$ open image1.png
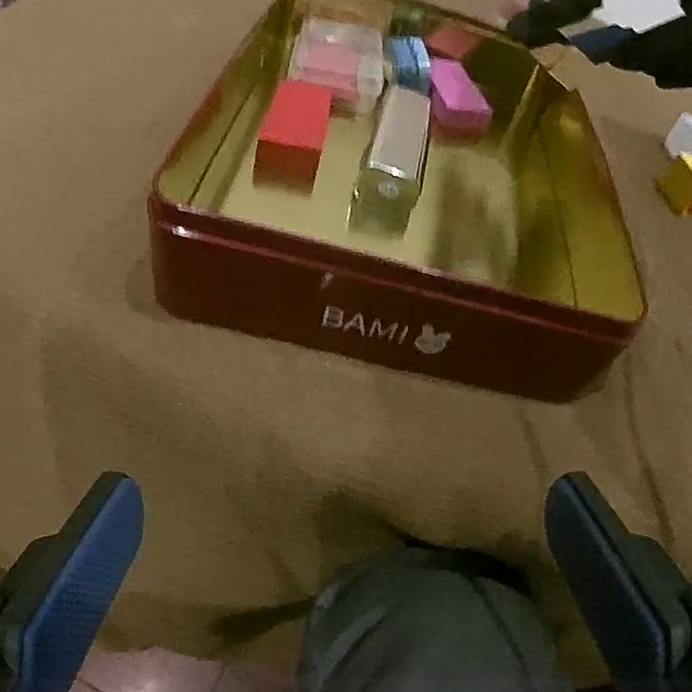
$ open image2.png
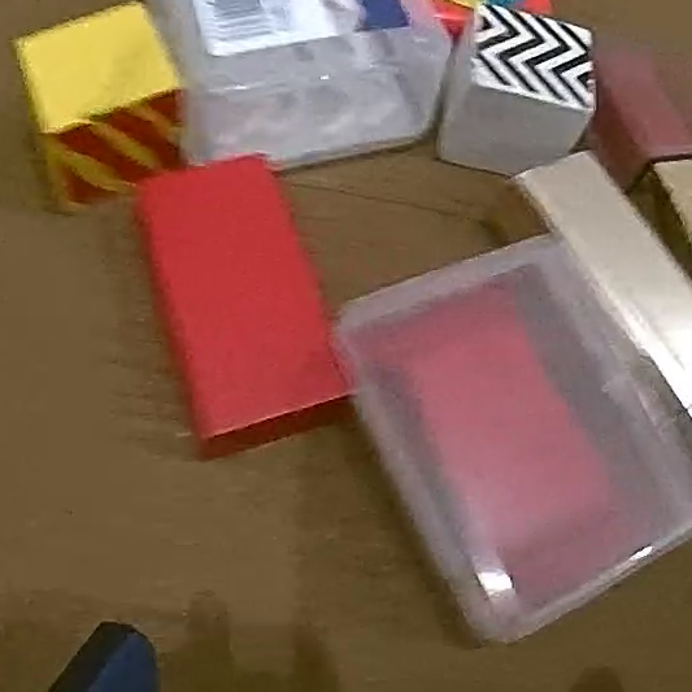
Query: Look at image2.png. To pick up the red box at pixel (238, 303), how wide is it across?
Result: 0.032 m, roughly.
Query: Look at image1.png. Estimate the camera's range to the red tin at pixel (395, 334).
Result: The camera is 0.201 m from the red tin at pixel (395, 334).
